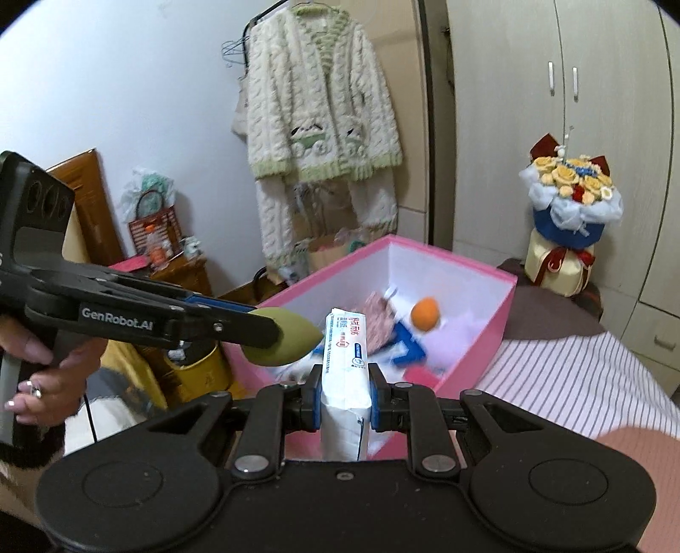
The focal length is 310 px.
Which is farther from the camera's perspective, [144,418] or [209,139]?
[209,139]

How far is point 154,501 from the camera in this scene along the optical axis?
41 millimetres

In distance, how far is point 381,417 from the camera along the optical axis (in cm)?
9.7

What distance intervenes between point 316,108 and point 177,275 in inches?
30.80

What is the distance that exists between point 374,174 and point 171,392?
124.3 cm

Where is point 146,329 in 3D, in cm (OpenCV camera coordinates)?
(-9.0, 1.3, 12.4)

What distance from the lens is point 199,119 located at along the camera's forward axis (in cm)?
117.8

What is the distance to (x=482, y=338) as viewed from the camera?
285 mm

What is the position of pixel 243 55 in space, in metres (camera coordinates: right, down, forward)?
(-0.442, -1.075, 1.021)

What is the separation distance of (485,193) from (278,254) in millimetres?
743

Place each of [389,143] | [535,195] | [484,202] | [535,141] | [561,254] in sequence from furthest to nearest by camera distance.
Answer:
1. [389,143]
2. [484,202]
3. [535,141]
4. [561,254]
5. [535,195]

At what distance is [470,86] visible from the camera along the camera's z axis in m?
0.76

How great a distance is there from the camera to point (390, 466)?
0.06 meters

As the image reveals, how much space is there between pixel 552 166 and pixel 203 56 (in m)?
1.46

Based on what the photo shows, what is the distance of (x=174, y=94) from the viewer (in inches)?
40.89

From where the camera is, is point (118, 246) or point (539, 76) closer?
point (539, 76)

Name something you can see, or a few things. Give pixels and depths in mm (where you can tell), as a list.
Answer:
- pink box (504, 317)
- striped bedsheet (574, 374): 334 mm

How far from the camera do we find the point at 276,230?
106.6 cm
